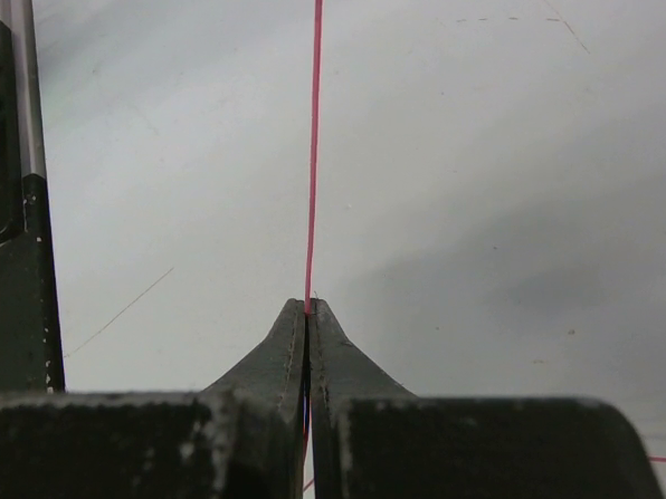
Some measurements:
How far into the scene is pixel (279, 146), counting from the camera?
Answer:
about 26.5 cm
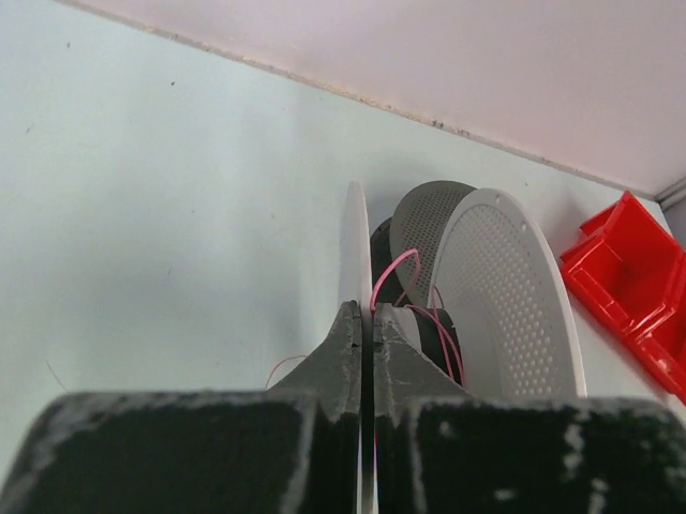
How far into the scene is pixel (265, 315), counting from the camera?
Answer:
about 42.0 cm
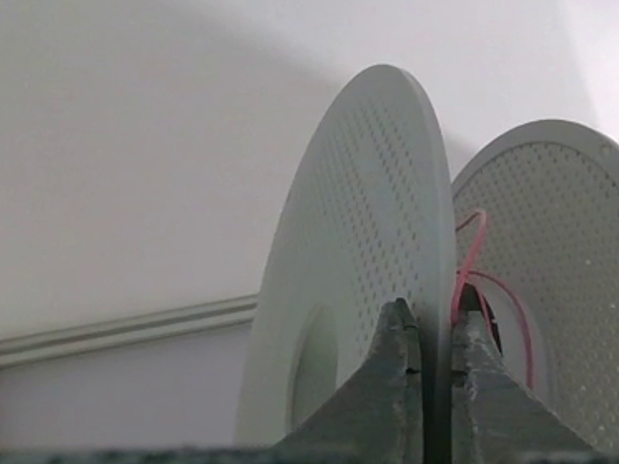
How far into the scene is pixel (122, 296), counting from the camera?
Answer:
about 93.2 cm
